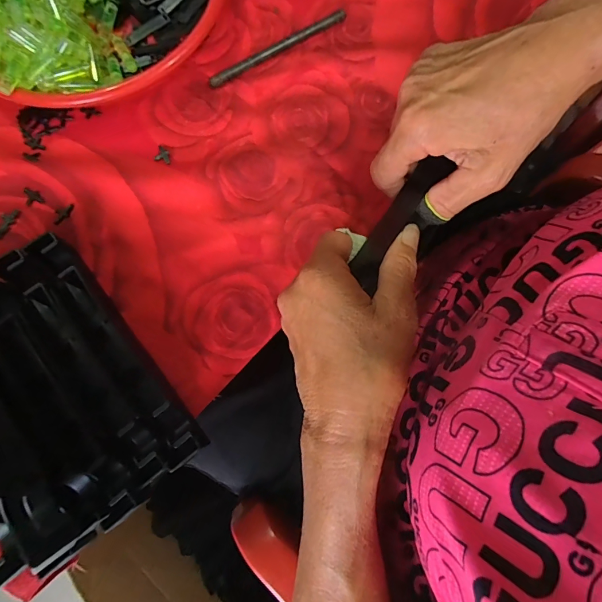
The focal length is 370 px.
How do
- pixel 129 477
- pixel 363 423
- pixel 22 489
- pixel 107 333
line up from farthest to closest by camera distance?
pixel 107 333, pixel 129 477, pixel 22 489, pixel 363 423

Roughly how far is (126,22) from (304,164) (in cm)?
22.4

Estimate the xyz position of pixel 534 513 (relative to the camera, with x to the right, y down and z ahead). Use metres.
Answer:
(0.090, 0.082, 0.144)

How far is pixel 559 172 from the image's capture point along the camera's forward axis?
1.179ft

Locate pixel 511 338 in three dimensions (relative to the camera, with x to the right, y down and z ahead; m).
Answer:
(0.103, 0.018, 0.183)

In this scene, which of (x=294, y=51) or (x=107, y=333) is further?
(x=294, y=51)

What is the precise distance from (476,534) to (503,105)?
0.206 m

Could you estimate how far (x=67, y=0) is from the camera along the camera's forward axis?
321 mm

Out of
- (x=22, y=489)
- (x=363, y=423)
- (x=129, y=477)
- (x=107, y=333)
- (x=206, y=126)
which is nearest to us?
(x=363, y=423)

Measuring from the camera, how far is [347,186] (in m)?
0.311

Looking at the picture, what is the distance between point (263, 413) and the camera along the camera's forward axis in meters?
0.326

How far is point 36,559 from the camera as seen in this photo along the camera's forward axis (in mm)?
206

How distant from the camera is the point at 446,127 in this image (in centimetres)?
20.6

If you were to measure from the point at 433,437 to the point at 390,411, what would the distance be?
30 millimetres

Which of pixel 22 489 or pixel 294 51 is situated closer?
pixel 22 489

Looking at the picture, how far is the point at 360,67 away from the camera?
32.9cm

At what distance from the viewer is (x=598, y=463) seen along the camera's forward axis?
141mm

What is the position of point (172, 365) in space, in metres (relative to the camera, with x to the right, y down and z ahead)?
(-0.097, 0.049, 0.281)

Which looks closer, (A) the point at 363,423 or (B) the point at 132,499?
(A) the point at 363,423

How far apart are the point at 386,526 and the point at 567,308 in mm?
167

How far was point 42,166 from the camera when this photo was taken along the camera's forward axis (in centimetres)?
31.9

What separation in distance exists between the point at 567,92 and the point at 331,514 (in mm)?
241

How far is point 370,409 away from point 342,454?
25 millimetres
